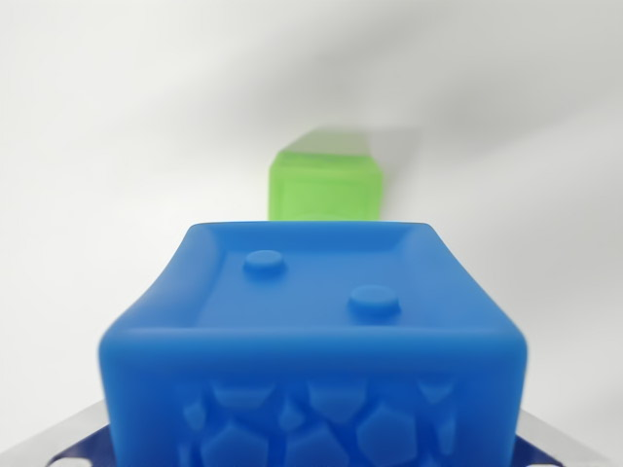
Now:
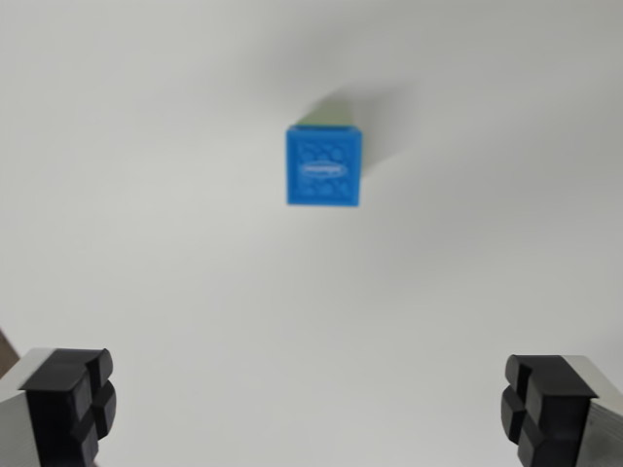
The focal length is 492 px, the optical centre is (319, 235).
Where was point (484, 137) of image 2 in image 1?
[576, 177]
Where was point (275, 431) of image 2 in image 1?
out of view
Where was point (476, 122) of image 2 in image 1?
[566, 153]
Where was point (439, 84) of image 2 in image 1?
[510, 92]
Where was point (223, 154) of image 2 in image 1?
[165, 197]
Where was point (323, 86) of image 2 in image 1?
[323, 93]
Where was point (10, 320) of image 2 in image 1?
out of view
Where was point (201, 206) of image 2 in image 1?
[132, 276]
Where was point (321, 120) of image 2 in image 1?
[320, 147]
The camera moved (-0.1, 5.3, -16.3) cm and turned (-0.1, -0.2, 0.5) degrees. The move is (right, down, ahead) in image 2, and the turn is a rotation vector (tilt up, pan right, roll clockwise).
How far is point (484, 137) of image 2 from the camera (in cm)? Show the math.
Match in image 1: (576, 177)
Lens distortion: small
Without the rotation = (576, 177) rotated by (0.1, 0.2, -0.5) degrees = (578, 174)
Disparity in x = 578 - 484 = 94 px
Pixels from centre = 578 - 319 = 259 px
Depth = (focal length · move right - pixels from centre · move ahead) / disparity = (492 · (-0.1) - 259 · (-16.3)) / 94 = (-49.2 - (-4221.7)) / 94 = 4172.5 / 94 = 44.4 cm
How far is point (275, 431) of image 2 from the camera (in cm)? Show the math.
Match in image 1: out of view, so can't triangulate
Estimated depth ≈ 54.5 cm
